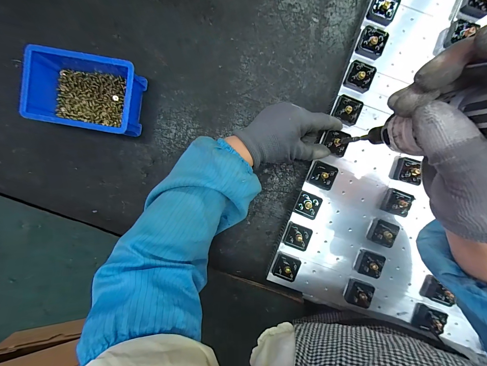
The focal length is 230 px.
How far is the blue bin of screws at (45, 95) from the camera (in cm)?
33.3
